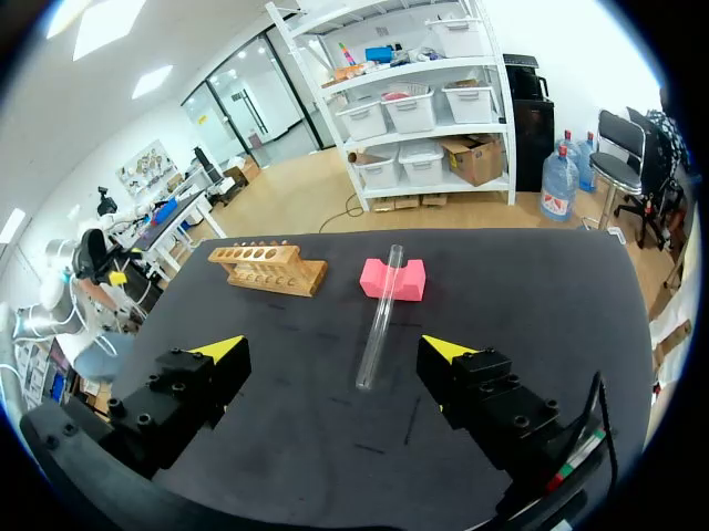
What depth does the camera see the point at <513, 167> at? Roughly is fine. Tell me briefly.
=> 1103 mm or so.
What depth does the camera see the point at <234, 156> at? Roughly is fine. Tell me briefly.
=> 4178 mm or so.
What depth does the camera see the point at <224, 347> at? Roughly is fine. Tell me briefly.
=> 84 mm or so.
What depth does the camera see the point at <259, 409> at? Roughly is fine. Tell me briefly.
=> 264 mm or so.
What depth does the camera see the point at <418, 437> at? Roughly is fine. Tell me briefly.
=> 182 mm or so.
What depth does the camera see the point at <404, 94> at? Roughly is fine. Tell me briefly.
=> 1014 mm or so.
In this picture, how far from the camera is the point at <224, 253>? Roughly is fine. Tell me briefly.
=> Approximately 427 mm.
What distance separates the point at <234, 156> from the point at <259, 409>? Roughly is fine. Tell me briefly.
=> approx 4998 mm
